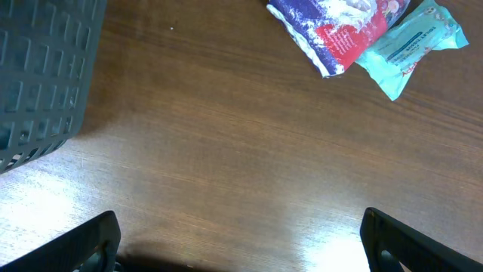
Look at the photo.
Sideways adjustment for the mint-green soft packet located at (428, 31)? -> right: 23.4cm
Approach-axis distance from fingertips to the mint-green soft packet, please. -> 26.1cm
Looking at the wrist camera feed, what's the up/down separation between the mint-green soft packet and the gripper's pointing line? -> up: 5.7cm
